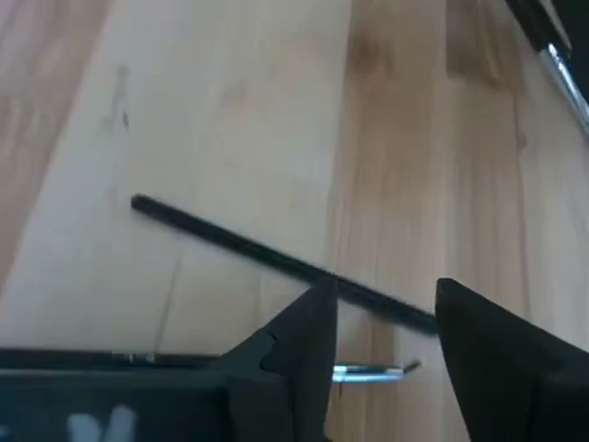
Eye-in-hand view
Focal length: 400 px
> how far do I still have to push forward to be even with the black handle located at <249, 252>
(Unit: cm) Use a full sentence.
Looking down the gripper's axis, the fingertips are behind the black handle located at <249, 252> by 1.6cm.
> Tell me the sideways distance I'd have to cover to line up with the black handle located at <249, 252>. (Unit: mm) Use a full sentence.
In the left-right direction, the black handle located at <249, 252> is displaced from the claw by 41mm left.
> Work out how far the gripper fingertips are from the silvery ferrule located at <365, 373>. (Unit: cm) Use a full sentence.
The separation between the fingertips and the silvery ferrule located at <365, 373> measures 3.1cm.
